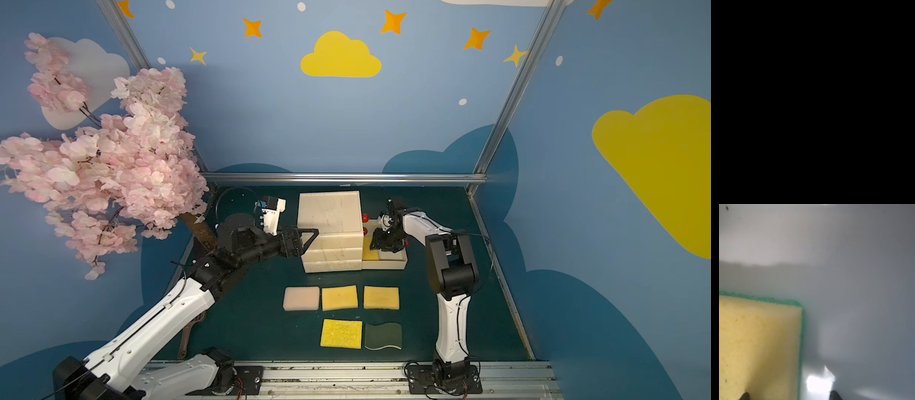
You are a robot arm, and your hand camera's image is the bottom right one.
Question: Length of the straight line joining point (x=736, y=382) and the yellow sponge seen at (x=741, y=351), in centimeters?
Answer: 2.0

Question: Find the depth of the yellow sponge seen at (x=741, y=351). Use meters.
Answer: 0.077

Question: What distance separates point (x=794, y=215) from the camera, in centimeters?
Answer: 8.2

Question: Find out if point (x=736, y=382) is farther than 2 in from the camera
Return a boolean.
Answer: true

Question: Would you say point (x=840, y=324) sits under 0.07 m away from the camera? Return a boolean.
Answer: false

